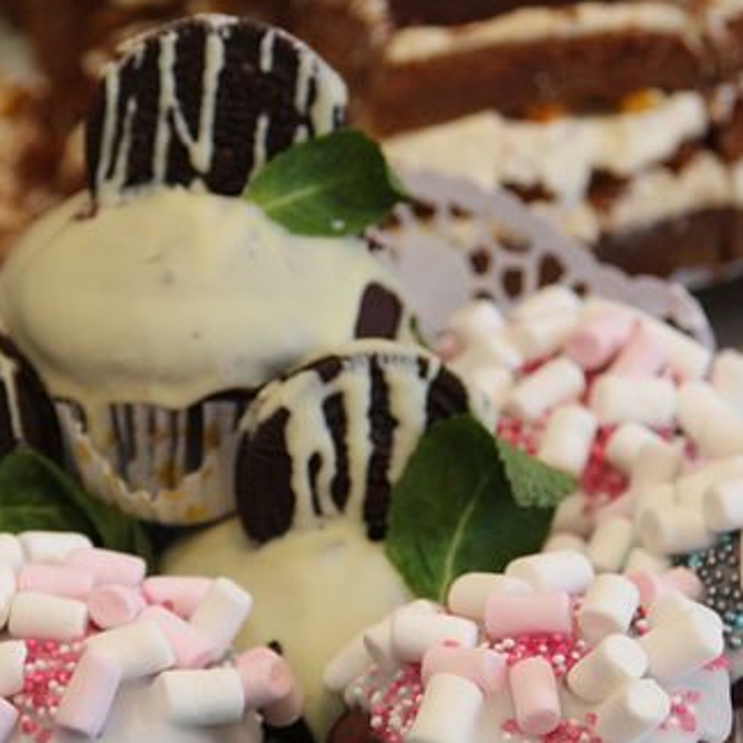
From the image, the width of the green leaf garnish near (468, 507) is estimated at 1.0 inches.
